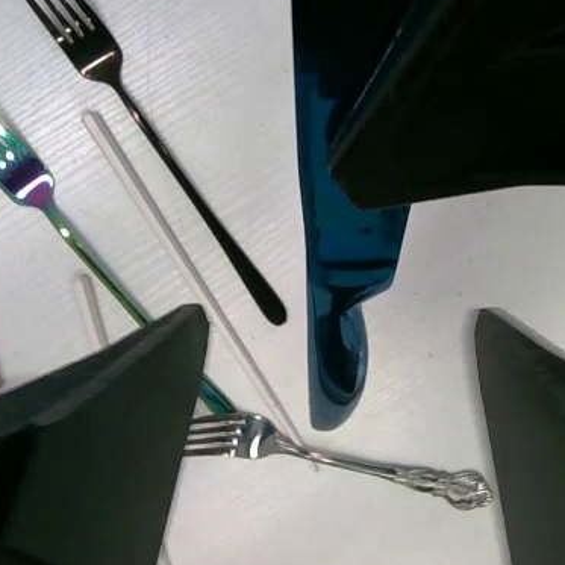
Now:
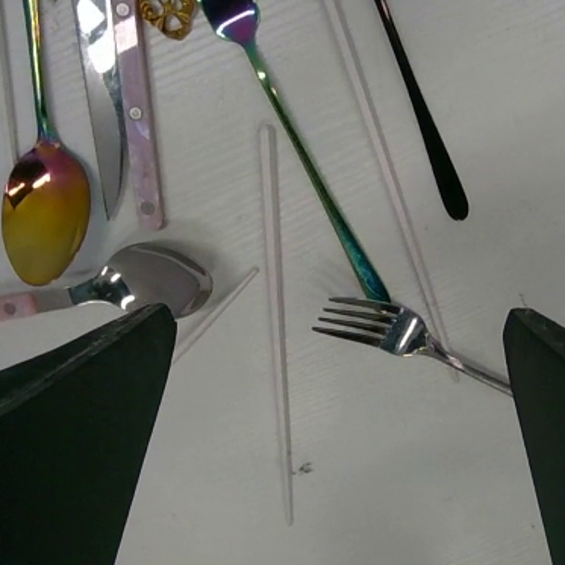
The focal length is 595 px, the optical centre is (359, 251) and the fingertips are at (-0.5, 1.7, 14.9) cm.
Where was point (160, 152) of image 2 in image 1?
out of view
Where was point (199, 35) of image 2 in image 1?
out of view
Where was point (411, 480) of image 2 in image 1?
out of view
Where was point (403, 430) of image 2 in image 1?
[278, 528]
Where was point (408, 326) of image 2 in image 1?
[257, 430]
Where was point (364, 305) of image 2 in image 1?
[211, 420]
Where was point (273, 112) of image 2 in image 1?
[83, 264]
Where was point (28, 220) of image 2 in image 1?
out of view
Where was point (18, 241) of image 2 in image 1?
out of view
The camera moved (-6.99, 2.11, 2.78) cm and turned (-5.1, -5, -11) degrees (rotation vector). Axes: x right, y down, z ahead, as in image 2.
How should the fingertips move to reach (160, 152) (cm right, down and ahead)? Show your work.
In image 1: out of view, so can't triangulate
Estimated depth ≈ 29.2 cm
Right of the camera = (x - centre x) · depth / focal length = (160 - 359) · 29.2 / 595 = -9.8 cm
Down from the camera = (y - centre y) · depth / focal length = (152 - 251) · 29.2 / 595 = -4.9 cm
From the fingertips = (right, down, depth) - fingertips = (-9.8, -4.9, 29.2) - (-0.5, 1.7, 14.9) = (-9.3, -6.6, 14.3) cm
Between the fingers? no
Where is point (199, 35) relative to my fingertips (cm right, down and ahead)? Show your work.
In image 1: out of view, so can't triangulate
Estimated depth ≈ 27.7 cm
Right of the camera ≈ -7.5 cm
Down from the camera ≈ -10.2 cm
From the fingertips = (right, down, depth) - fingertips = (-7.5, -10.2, 27.7) - (-0.5, 1.7, 14.9) = (-7.0, -11.9, 12.8) cm
Between the fingers? no
